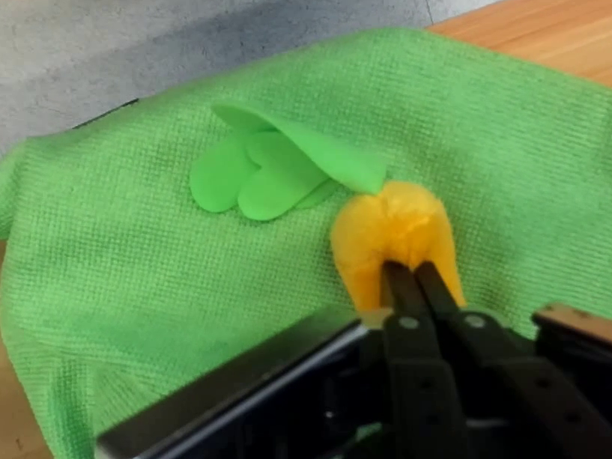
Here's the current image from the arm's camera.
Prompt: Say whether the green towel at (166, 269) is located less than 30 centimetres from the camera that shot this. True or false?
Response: true

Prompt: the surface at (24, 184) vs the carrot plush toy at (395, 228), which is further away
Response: the surface at (24, 184)

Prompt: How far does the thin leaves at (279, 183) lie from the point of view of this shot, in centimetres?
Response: 19.3 centimetres

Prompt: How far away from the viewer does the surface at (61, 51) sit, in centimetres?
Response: 76.3 centimetres

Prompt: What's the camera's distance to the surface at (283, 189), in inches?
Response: 7.6 inches

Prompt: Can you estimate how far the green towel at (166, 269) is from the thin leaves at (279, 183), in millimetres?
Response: 51 millimetres

